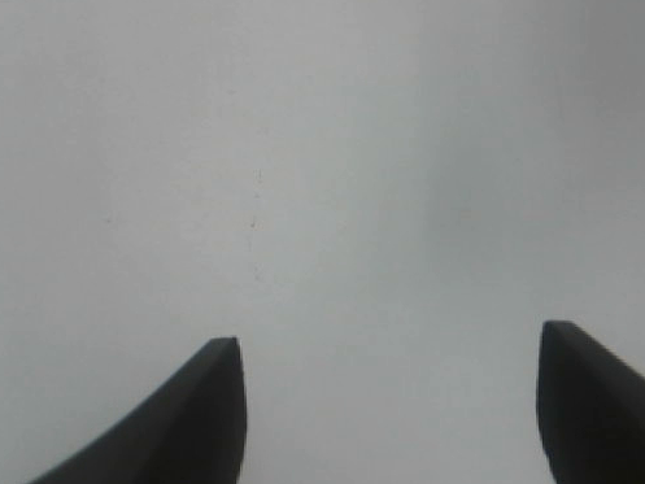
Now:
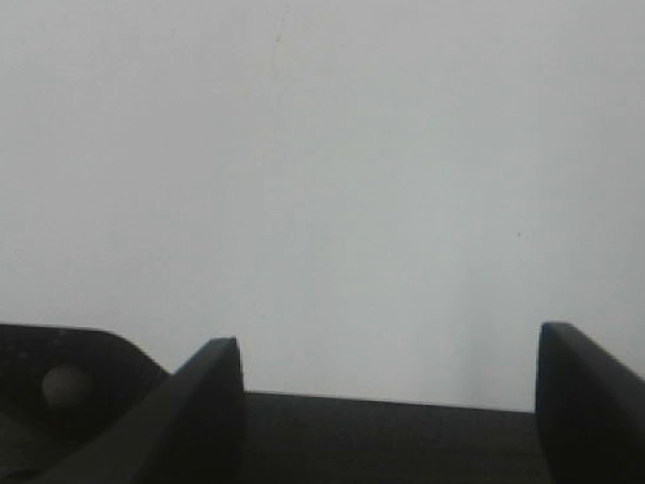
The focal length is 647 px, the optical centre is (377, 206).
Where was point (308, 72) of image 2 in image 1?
[293, 271]
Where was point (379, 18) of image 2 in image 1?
[382, 182]
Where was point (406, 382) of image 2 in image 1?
out of view
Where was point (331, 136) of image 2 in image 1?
[336, 359]
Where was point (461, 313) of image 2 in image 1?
out of view
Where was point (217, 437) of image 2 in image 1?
on the gripper
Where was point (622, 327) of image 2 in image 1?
out of view
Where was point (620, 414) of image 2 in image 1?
on the gripper
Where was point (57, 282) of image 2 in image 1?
out of view
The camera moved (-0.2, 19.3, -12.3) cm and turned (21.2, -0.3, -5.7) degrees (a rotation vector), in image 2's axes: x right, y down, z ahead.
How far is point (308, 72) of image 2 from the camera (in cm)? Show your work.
Same point in image 1: (293, 271)
Lens distortion: small
Corrected for the turn = (293, 271) rotated by (-21.2, 0.3, 5.7) degrees = (268, 524)
Parallax in y = 524 - 72 = 452 px
Pixels from centre = 524 - 206 = 318 px
Depth = (focal length * move down - pixels from centre * move ahead) / parallax = (647 * 19.3 - 318 * (-12.3)) / 452 = (12487.1 - (-3911.4)) / 452 = 16398.5 / 452 = 36.3 cm
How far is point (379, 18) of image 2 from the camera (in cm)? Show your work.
Same point in image 1: (382, 182)
Lens distortion: small
Corrected for the turn = (382, 182) rotated by (-21.2, 0.3, 5.7) degrees = (376, 430)
Parallax in y = 430 - 18 = 412 px
Pixels from centre = 430 - 206 = 224 px
Depth = (focal length * move down - pixels from centre * move ahead) / parallax = (647 * 19.3 - 224 * (-12.3)) / 412 = (12487.1 - (-2755.2)) / 412 = 15242.3 / 412 = 37.0 cm
